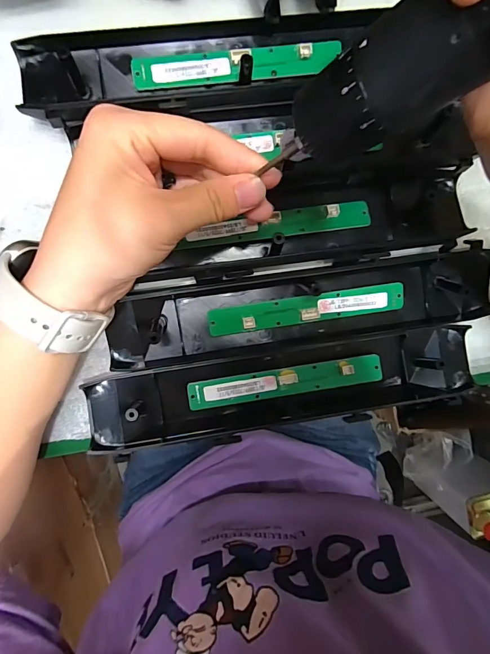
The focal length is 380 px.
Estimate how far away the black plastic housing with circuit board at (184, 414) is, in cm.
27.9
